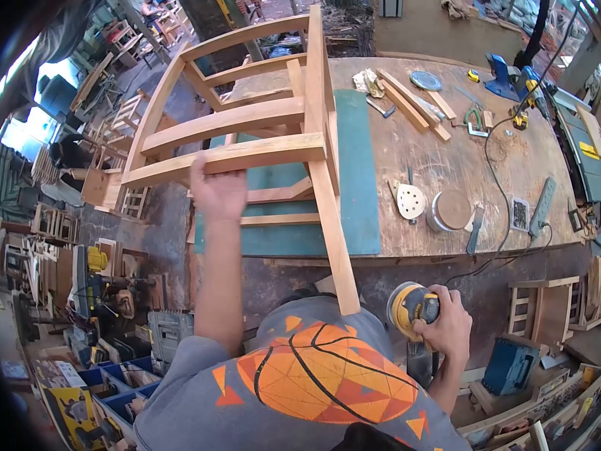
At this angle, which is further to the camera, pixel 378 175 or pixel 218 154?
pixel 378 175

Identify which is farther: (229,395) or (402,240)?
(402,240)

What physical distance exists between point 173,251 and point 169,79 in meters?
1.889

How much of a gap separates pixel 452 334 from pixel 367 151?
2.073 ft

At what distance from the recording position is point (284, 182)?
2.663ft

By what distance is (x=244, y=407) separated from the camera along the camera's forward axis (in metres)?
0.157

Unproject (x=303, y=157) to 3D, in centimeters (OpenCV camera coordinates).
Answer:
(0.3, -10.2, 33.8)

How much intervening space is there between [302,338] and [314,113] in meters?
0.343

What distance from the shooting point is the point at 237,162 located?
35.7cm

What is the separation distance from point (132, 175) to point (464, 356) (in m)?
0.721

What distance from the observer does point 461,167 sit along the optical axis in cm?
70.1

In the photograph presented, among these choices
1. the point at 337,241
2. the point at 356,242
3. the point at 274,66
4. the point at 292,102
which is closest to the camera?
the point at 337,241

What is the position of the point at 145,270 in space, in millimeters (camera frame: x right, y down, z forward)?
(-1670, 484, 2032)

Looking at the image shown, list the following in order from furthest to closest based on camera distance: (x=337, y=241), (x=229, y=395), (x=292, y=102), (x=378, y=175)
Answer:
(x=378, y=175)
(x=292, y=102)
(x=337, y=241)
(x=229, y=395)

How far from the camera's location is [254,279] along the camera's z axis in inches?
70.60

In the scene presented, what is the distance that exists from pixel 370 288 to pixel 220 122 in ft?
4.786

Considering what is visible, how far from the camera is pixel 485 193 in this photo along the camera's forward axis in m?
0.657

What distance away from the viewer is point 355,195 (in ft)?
2.402

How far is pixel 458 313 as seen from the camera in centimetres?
32.1

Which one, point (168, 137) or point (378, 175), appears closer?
point (168, 137)

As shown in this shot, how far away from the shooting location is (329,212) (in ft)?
1.024

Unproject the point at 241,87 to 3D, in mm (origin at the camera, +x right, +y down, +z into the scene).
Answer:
(-320, -707, 1016)

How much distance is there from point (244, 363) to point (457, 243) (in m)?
0.745
